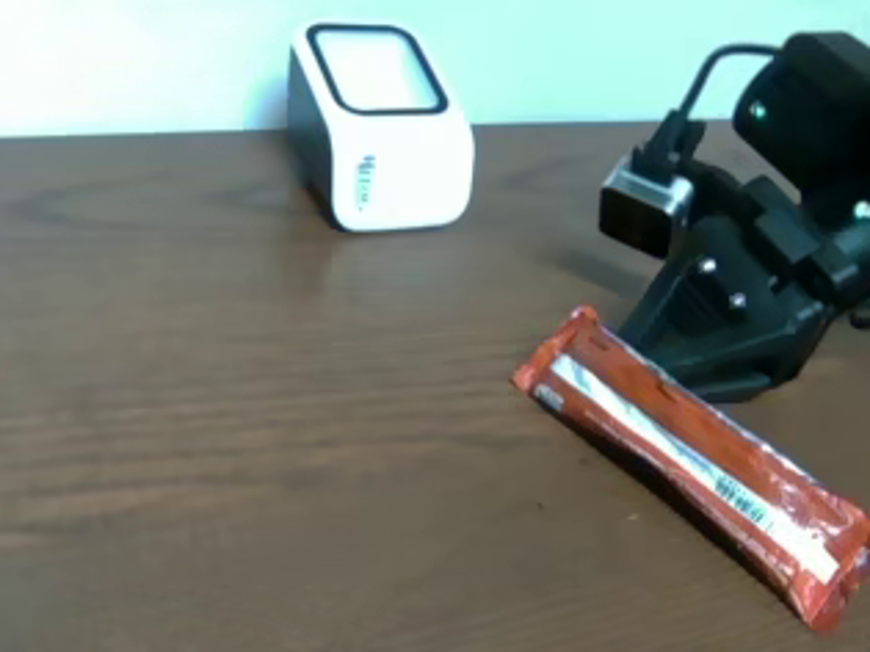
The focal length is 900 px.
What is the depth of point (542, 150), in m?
0.682
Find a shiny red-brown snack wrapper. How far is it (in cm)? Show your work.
Location: (802, 531)
Endpoints: (554, 335), (857, 584)
Size in the image = √((857 − 554)² + (584 − 335)²) = 392 px
Actual size ≈ 16.0 cm
Distance = focal length × actual size ÷ size in the image = 900 × 16.0 ÷ 392 = 36.7 cm
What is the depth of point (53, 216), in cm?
49.1
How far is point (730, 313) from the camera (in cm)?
39.3
